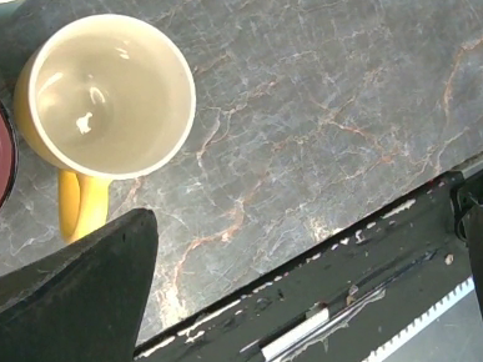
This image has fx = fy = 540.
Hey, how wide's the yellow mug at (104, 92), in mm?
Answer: Roughly 83 millimetres.
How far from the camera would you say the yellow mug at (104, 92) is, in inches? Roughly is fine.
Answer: Roughly 14 inches.
